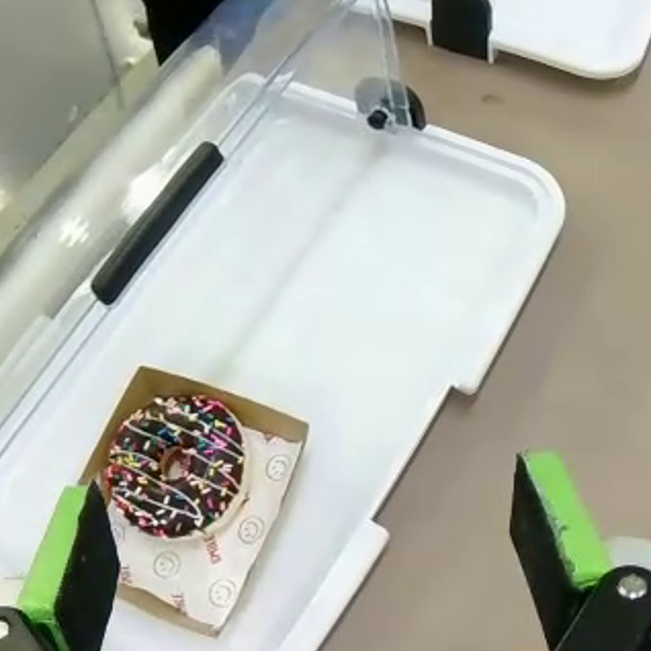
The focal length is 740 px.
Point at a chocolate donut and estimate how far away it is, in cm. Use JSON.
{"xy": [172, 475], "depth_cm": 44.4}
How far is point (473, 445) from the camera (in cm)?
45.3
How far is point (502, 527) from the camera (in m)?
0.42
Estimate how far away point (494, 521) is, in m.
0.43
